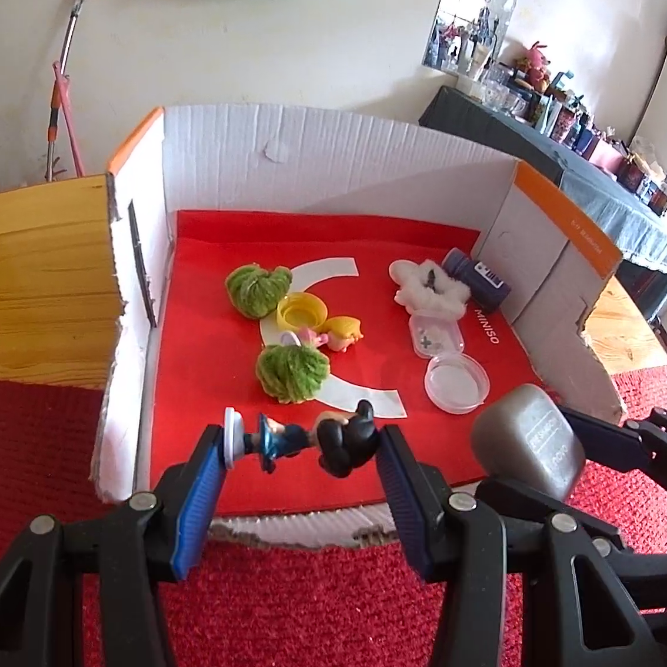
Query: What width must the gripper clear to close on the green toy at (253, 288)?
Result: 1.4 in.
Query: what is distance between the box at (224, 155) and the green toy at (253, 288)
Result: 3.8 in.
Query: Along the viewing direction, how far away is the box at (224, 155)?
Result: 8.4 in.
